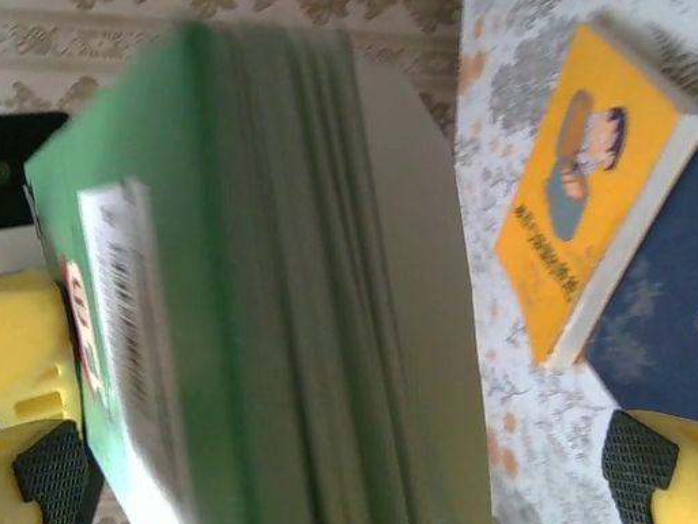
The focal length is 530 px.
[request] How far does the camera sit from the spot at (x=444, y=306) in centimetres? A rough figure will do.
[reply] The spot at (x=444, y=306) sits about 8 centimeters away.
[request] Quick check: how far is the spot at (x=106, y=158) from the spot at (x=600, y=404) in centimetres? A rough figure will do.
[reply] About 38 centimeters, straight-line.
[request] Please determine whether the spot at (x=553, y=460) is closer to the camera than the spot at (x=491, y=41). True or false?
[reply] True
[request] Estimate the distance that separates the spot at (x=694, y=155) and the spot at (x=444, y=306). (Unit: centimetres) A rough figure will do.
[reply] Straight line: 27 centimeters.
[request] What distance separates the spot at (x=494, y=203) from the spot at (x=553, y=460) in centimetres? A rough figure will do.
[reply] Approximately 24 centimeters.
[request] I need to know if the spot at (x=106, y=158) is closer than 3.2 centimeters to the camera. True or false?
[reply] False
